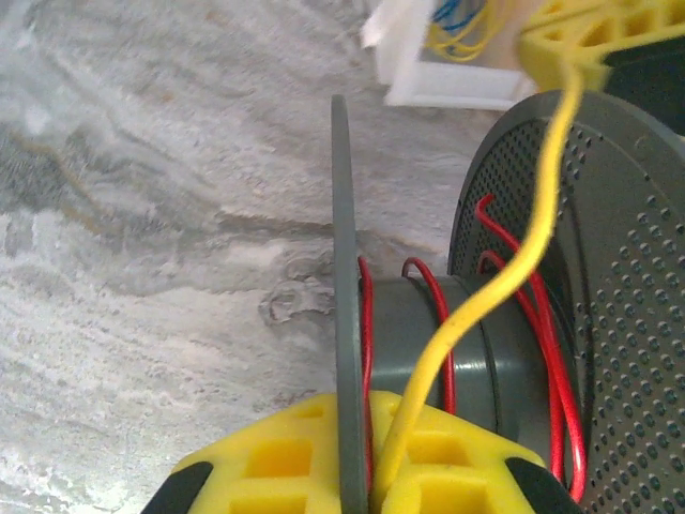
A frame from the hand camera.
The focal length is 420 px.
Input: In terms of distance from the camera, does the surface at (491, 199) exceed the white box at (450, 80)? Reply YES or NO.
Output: NO
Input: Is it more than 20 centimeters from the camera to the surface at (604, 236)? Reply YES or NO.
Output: NO
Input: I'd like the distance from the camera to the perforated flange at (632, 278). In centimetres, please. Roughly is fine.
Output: 10
